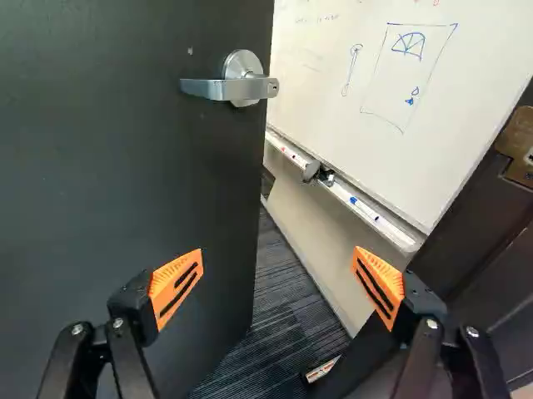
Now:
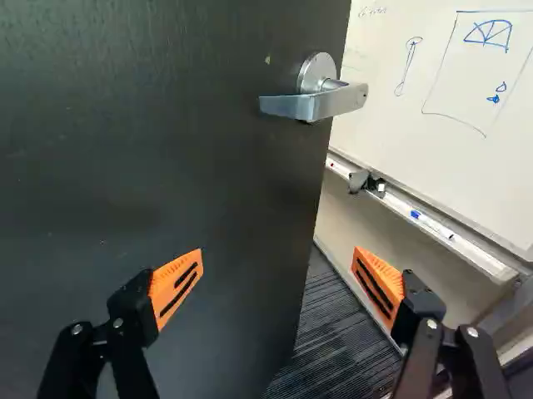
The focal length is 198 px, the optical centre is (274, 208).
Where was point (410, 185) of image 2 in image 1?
[351, 176]
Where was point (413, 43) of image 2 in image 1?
[356, 49]
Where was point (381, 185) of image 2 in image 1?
[330, 176]
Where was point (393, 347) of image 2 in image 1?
[341, 324]
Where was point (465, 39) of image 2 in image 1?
[392, 48]
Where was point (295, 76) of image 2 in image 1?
[220, 66]
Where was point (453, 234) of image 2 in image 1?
[378, 216]
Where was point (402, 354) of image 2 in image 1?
[348, 329]
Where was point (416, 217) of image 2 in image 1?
[353, 203]
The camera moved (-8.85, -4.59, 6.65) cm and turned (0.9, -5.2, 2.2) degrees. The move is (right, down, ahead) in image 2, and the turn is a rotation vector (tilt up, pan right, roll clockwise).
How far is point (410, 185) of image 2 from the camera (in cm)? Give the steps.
Match in image 1: (351, 176)
Lens distortion: small
Without the rotation = (351, 176) rotated by (-0.9, 5.2, -2.2) degrees = (371, 175)
Parallax in x = 371 − 410 = -39 px
Pixels from centre = 371 − 274 = 97 px
Depth = (focal length × move right − pixels from centre × move ahead) / parallax = (198 × (-8.85) − 97 × 6.65) / (-39) = (-1752.3 − 645.05) / (-39) = -2397.35 / (-39) = 61.5 cm
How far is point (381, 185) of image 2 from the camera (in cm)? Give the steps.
Match in image 1: (330, 176)
Lens distortion: small
Without the rotation = (330, 176) rotated by (-0.9, 5.2, -2.2) degrees = (349, 176)
Parallax in x = 349 − 381 = -32 px
Pixels from centre = 349 − 274 = 75 px
Depth = (focal length × move right − pixels from centre × move ahead) / parallax = (198 × (-8.85) − 75 × 6.65) / (-32) = (-1752.3 − 498.75) / (-32) = -2251.05 / (-32) = 70.3 cm
